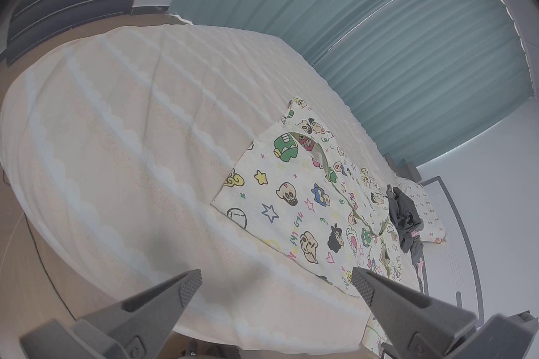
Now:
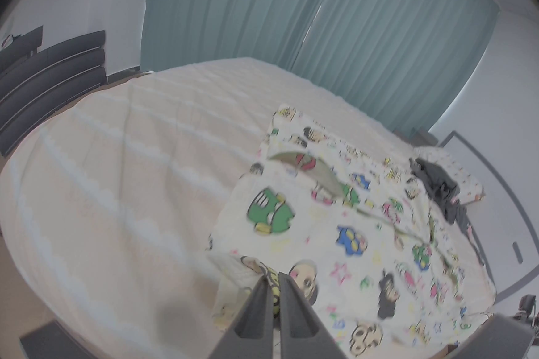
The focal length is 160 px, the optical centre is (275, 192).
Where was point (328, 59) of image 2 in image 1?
[351, 69]
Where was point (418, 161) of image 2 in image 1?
[395, 189]
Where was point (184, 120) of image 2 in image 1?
[209, 87]
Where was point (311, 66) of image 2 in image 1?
[332, 69]
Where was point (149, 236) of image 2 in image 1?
[166, 181]
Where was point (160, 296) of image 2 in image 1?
[166, 232]
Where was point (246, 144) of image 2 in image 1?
[256, 127]
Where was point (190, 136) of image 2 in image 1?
[212, 104]
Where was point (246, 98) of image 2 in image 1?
[266, 82]
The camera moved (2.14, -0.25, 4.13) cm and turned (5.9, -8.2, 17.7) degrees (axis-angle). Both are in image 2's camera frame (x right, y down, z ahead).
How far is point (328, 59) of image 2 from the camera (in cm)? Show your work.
Same point in image 1: (351, 69)
Lens distortion: too large to triangulate
Estimated depth ≈ 109.6 cm
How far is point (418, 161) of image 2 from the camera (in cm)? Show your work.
Same point in image 1: (395, 189)
Lens distortion: too large to triangulate
Estimated depth ≈ 64.0 cm
